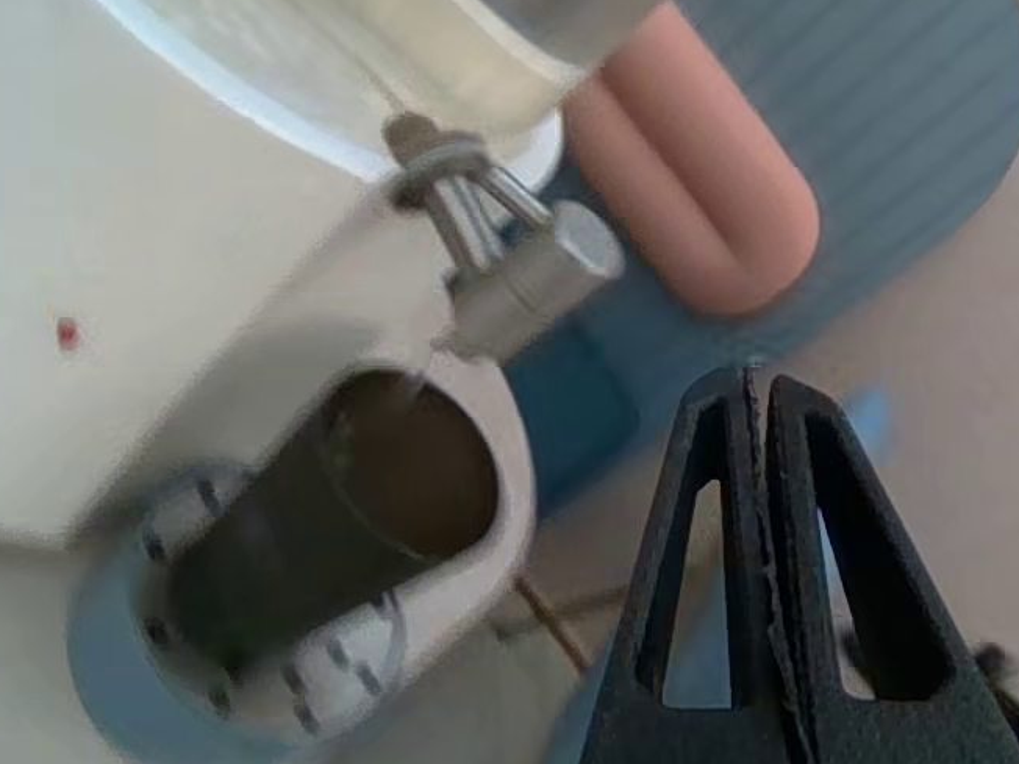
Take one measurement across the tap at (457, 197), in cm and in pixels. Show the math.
Physical size ≈ 7.8 cm
Endpoints: (398, 118), (554, 325)
Size in the image = √((554 − 398)² + (325 − 118)²) = 259 px
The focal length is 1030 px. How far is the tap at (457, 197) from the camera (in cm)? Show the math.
Depth = focal length × physical size / size in the image = 1030 × 7.8 / 259 = 31.0 cm
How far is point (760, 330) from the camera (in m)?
1.347
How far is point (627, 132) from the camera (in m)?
1.245
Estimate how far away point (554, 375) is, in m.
1.363
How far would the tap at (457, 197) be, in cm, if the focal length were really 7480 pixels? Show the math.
Depth = focal length × physical size / size in the image = 7480 × 7.8 / 259 = 225.3 cm
